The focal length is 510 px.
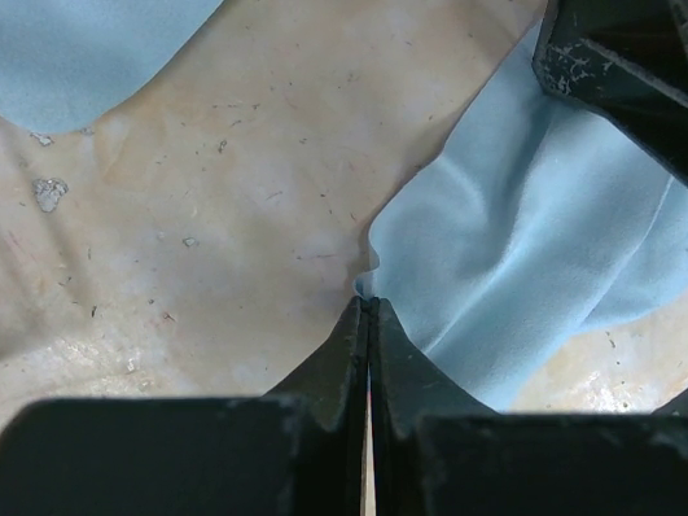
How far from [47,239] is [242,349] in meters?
0.061

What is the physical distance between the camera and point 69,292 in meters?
0.144

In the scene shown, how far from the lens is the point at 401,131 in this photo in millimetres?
147

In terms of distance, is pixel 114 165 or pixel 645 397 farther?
pixel 645 397

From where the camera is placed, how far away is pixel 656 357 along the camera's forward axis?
166 mm

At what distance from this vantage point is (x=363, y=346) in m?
0.106

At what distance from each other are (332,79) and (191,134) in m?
0.042

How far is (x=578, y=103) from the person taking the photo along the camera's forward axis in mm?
134

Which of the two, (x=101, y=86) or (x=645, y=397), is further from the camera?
(x=645, y=397)

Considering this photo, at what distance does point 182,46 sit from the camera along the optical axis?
12.8cm

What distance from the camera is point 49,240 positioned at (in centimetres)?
14.1

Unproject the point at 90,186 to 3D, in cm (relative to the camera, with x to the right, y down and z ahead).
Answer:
(-6.9, -2.0, 14.1)

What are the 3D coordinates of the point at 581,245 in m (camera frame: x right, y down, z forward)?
(0.073, -0.004, 0.151)

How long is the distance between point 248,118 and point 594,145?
0.102 metres

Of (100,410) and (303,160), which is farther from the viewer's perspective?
(303,160)

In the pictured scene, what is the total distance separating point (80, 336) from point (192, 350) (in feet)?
0.101

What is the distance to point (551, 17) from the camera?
0.373ft

